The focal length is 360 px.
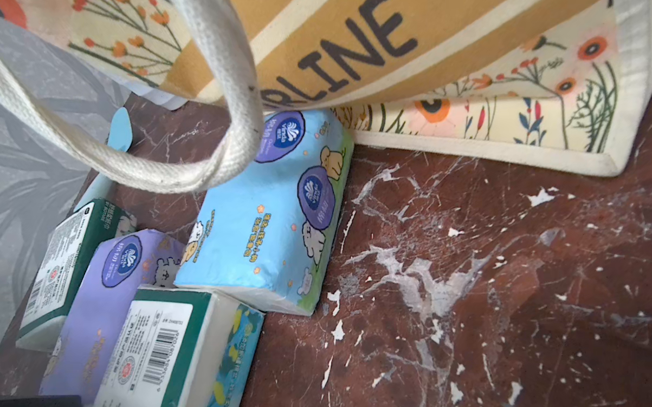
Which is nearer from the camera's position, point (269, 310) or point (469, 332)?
point (469, 332)

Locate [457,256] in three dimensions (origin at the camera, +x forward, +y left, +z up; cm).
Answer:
(21.1, -7.9, -3.0)

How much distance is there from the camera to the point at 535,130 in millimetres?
218

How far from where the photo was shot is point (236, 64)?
125 millimetres

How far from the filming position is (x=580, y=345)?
0.512 feet

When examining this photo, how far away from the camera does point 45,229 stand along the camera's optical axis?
2.232ft

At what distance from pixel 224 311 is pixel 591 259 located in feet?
0.71

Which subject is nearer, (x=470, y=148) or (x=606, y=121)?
(x=606, y=121)

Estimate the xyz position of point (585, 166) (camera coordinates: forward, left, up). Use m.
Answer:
(0.191, -0.140, 0.017)

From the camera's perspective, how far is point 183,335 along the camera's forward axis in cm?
23.0

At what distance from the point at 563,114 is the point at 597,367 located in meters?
0.13

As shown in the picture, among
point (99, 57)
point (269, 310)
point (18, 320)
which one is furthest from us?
point (18, 320)

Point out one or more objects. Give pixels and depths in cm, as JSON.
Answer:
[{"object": "bag handle", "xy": [154, 178], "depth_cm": 18.7}]

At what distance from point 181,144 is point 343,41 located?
38.6 centimetres

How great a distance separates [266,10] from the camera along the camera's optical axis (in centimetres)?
16.5

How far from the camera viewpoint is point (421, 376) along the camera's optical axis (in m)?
0.19

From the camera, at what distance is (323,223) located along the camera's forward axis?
25.5cm

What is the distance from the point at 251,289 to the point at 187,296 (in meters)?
0.05
